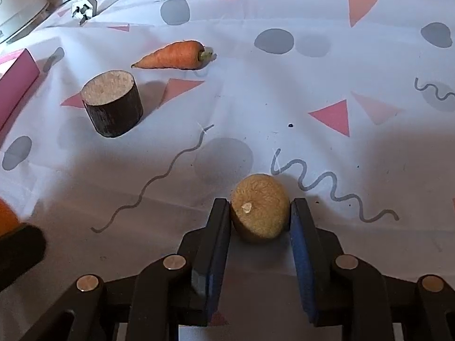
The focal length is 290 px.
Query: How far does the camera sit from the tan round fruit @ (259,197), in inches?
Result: That's 4.5 inches.
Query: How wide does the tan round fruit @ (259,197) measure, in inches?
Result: Best guess: 0.9 inches.
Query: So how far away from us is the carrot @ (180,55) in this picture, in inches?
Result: Close to 7.6 inches.
